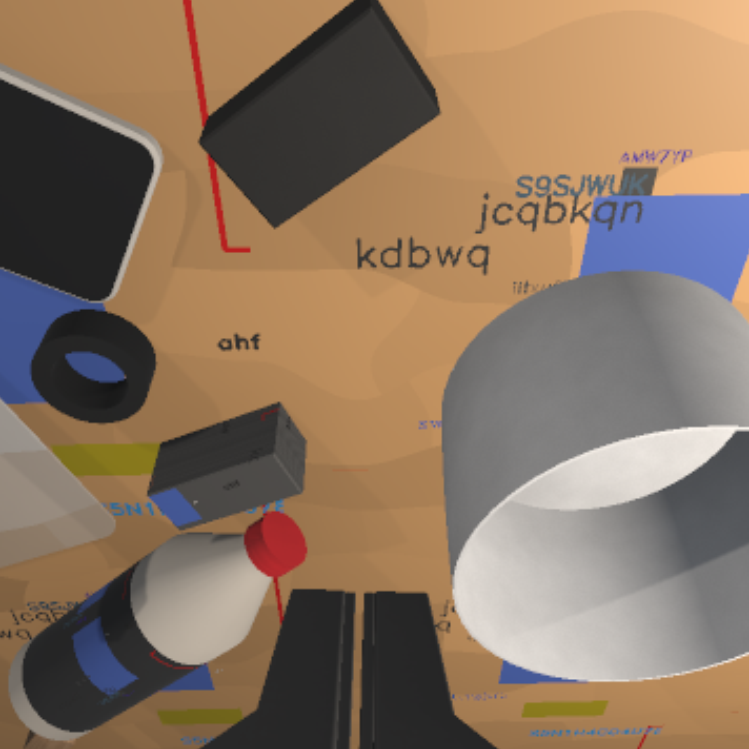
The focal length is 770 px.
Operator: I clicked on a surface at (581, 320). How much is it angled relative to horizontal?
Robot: ~87°.
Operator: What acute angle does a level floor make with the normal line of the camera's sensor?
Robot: ~51°.
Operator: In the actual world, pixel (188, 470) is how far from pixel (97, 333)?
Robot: ~75 mm.
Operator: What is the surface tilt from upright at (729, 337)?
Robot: ~3°.
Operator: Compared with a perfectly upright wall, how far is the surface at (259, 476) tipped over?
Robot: ~90°.
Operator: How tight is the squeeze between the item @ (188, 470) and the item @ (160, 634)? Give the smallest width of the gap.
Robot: ~14 mm.
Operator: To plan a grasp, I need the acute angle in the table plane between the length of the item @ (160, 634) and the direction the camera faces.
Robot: ~49°.
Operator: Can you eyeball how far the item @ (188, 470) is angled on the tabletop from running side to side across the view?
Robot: ~23°.
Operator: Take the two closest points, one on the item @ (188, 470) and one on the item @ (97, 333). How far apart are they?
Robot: ~32 mm.
